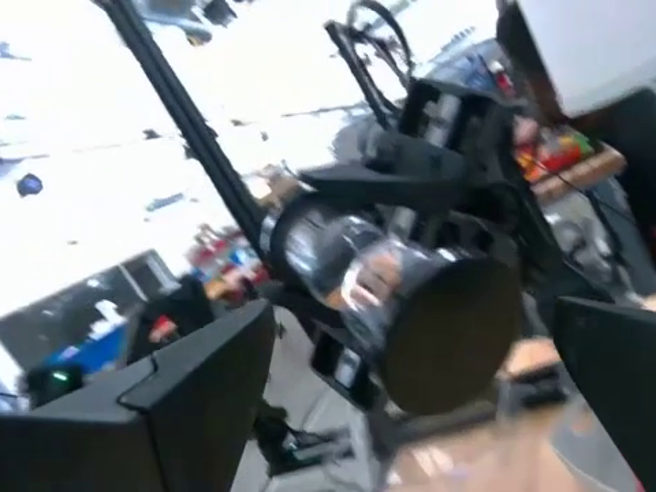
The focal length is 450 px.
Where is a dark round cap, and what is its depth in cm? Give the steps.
Pixel: (458, 320)
Endpoints: (406, 410), (494, 260)
Apparent size = sqrt((494 - 406)**2 + (410 - 260)**2) = 174 px
Real size ~ 4.9 cm
Depth = focal length * real size / apparent size = 450 * 4.9 / 174 = 12.7 cm
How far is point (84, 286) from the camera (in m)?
4.043
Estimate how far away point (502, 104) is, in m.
0.224
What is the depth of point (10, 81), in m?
3.139
